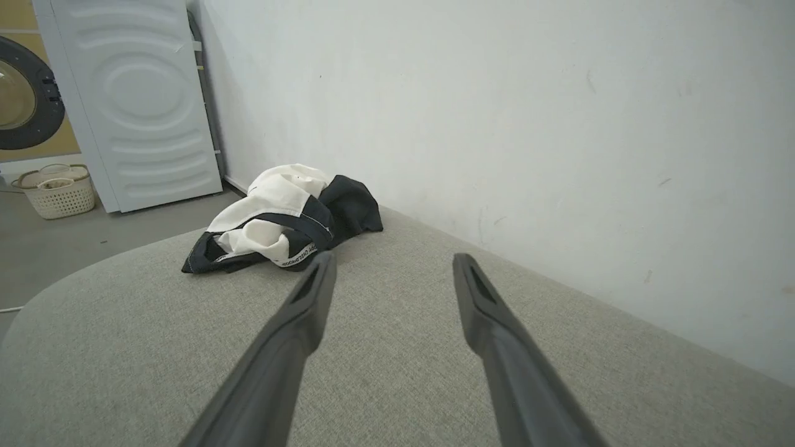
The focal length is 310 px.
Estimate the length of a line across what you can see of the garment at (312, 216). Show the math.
Actual span ~ 21.6 cm
Opposite edges: (213, 219), (379, 215)
Span in pixels = sqrt((379 - 213)**2 + (219 - 215)**2) = 166 px
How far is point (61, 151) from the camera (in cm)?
126.1
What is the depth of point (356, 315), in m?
0.277
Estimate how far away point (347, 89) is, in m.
0.720
